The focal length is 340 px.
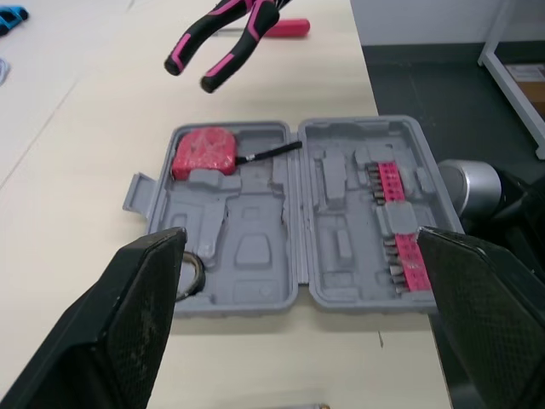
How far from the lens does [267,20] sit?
27.0 cm

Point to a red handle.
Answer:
(284, 27)

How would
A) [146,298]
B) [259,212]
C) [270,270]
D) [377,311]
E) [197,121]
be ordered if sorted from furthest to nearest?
[197,121] → [259,212] → [270,270] → [377,311] → [146,298]

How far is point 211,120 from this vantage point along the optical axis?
386mm

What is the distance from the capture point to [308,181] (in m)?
0.290

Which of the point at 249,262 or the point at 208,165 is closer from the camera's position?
the point at 249,262

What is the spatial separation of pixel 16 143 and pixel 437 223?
449 mm

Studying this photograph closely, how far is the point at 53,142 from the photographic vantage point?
377 mm

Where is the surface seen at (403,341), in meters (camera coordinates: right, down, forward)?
(0.088, 0.093, 0.228)

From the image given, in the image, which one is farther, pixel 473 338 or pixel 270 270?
pixel 270 270

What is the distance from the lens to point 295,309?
0.245 m

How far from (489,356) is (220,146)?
28.7 cm

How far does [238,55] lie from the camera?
0.276 m

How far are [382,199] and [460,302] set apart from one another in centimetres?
21.4

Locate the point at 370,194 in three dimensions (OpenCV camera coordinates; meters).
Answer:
(0.086, -0.010, 0.299)

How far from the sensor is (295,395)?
8.31 inches

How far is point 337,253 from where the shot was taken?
0.855ft

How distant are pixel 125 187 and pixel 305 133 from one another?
0.603ft
